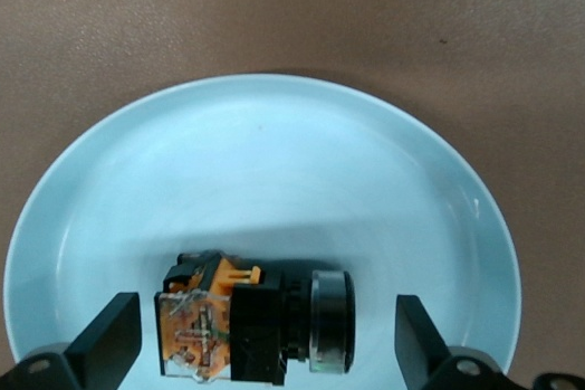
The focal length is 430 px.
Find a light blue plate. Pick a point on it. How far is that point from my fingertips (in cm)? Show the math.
Where the fingertips would meet: at (267, 318), depth: about 16.4 cm
Light blue plate: at (275, 167), depth: about 15.7 cm
Forward = object depth - fingertip depth = 15.7 - 16.4 = -0.7 cm
Right of the fingertips: about 0.3 cm
Down from the fingertips: about -5.8 cm
Total distance = sqrt(forward^2 + right^2 + down^2) = sqrt((-0.7)^2 + 0.3^2 + (-5.8)^2) = 5.8 cm
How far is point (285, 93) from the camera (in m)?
0.142
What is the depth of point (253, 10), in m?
0.147
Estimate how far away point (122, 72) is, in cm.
15.2
